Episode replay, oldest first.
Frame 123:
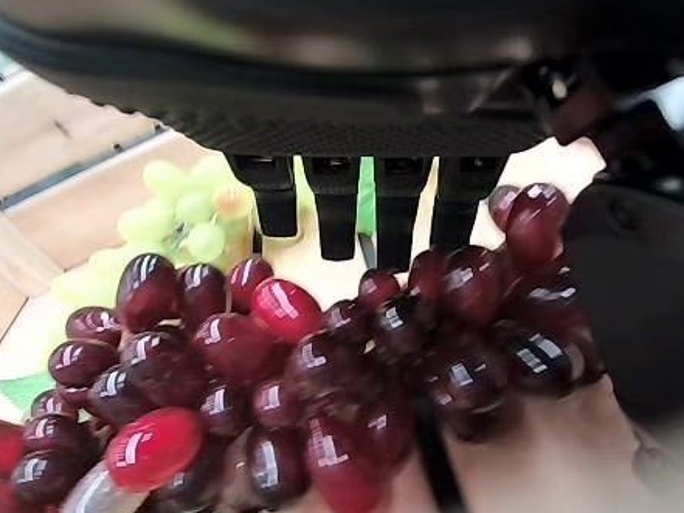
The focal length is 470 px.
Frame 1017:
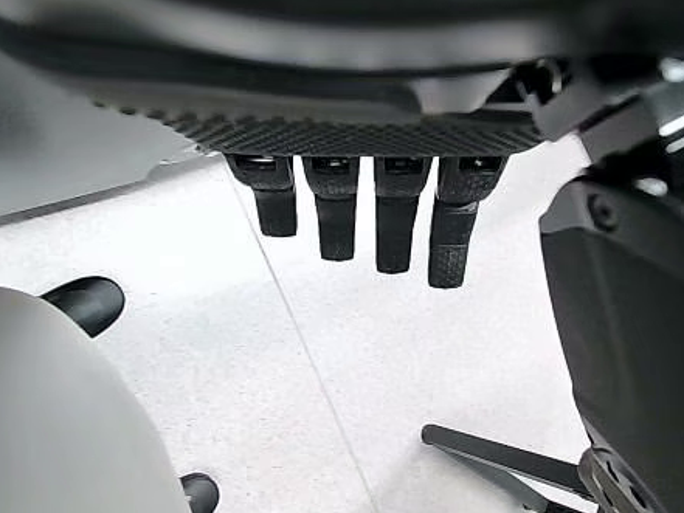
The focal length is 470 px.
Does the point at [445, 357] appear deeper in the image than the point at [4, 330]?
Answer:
Yes.
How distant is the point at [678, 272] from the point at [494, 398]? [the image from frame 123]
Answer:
8.5 centimeters.
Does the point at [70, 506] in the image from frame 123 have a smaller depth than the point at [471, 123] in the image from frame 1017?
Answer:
No.
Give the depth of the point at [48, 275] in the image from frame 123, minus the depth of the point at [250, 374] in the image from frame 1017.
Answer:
-22.9 centimeters.
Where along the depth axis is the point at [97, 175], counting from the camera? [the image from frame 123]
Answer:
38.1 centimeters.
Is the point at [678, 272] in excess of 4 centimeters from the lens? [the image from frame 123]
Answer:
Yes.
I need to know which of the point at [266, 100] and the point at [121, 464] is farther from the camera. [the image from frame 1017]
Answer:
The point at [121, 464].
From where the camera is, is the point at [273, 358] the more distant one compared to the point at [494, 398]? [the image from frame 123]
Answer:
Yes.
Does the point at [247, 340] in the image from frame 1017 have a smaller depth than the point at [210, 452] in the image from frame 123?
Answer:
No.
